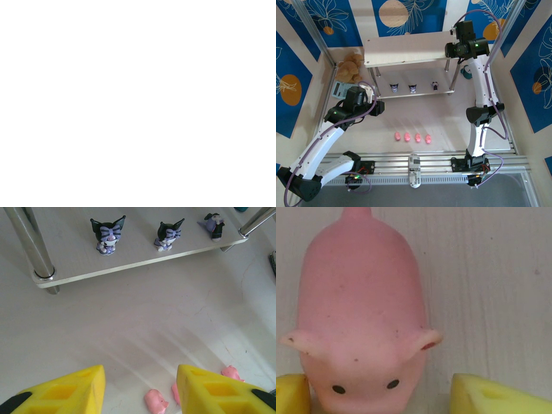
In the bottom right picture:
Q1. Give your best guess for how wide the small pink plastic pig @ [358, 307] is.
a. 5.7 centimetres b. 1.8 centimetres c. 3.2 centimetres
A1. c.

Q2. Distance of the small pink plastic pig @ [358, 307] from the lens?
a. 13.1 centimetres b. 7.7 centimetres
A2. b.

